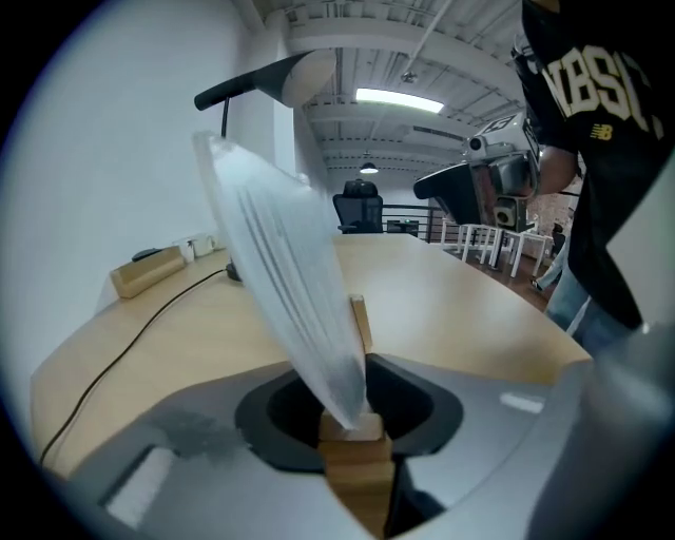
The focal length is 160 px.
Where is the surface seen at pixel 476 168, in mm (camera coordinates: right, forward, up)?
(173, 147, 137)

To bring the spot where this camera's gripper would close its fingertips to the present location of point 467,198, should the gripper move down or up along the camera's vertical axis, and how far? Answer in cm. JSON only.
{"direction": "up", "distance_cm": 15.4}

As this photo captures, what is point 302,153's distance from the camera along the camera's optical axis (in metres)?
2.18

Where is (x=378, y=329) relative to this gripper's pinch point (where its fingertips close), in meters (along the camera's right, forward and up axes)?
(0.034, 0.066, -0.010)

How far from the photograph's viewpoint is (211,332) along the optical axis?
165mm

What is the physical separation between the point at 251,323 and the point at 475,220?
0.33m

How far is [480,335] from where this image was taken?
148mm

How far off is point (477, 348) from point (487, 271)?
130.11 inches

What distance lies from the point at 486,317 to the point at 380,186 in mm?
5033

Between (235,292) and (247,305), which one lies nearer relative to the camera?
(247,305)

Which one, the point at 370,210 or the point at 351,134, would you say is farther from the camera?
the point at 351,134

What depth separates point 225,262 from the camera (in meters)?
0.45

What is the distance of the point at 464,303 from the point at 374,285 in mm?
149

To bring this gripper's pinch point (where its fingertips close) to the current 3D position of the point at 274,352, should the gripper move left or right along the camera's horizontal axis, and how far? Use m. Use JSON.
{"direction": "left", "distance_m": 0.076}

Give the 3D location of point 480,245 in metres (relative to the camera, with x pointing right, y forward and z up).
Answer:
(3.135, 2.924, 0.662)

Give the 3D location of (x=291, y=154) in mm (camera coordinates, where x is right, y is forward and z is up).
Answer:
(-430, 1150, 1030)

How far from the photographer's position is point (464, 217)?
0.597 ft

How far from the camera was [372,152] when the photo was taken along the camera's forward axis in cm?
376.2

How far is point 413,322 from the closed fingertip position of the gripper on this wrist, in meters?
0.11

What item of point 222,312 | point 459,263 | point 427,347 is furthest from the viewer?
point 459,263

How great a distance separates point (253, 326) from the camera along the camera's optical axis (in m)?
0.18

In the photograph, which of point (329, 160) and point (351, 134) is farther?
point (329, 160)

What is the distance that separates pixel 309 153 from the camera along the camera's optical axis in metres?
2.60

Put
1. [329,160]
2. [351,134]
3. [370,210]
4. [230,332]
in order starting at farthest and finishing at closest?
[329,160] > [351,134] > [370,210] > [230,332]

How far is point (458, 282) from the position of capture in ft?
0.90

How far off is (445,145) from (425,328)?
15.636 ft

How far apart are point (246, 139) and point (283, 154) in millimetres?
282
